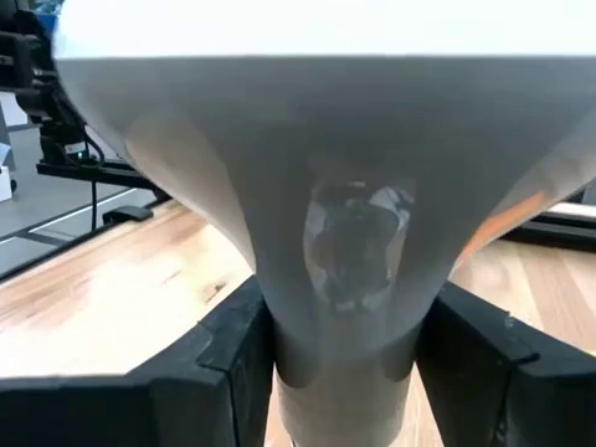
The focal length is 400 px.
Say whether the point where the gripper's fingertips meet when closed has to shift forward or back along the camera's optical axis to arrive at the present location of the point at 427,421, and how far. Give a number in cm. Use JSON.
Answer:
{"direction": "forward", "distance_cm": 11.5}

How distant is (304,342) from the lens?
3.10 inches

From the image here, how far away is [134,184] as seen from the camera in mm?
608

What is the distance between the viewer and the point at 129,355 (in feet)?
0.889

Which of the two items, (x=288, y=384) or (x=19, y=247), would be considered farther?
(x=19, y=247)

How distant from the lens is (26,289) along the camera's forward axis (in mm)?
343

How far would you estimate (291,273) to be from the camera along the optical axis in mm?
67

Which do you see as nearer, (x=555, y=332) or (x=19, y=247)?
(x=555, y=332)

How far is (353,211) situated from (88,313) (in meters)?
0.318

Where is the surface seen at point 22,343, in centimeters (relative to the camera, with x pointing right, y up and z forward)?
(-19.1, -8.3, 28.0)

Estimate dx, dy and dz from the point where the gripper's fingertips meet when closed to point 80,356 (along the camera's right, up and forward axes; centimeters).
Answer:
(-15.8, -7.1, 16.0)

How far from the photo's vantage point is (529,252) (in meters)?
0.423

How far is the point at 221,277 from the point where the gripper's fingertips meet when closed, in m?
0.274

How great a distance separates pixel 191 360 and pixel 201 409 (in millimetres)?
13

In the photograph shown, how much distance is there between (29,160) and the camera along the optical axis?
3.112 m

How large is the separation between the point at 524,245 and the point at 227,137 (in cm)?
46.9

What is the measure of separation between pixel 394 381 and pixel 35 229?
9.298ft

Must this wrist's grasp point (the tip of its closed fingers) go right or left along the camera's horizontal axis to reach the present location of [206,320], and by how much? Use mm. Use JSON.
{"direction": "left", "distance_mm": 29}

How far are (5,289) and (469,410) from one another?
39.0 centimetres

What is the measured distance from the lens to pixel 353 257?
61mm

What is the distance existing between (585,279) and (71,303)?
0.456 meters

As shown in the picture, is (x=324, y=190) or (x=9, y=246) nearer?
(x=324, y=190)

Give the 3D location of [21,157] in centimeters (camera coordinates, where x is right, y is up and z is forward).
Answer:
(-209.3, 50.4, 305.2)

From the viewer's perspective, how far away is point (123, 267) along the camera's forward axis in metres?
0.382

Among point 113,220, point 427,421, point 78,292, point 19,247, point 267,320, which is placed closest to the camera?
point 267,320

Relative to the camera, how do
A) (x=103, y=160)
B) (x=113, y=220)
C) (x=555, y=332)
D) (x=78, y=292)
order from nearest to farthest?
1. (x=555, y=332)
2. (x=78, y=292)
3. (x=113, y=220)
4. (x=103, y=160)

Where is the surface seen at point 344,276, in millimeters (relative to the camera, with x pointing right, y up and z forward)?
(7, -8, 64)
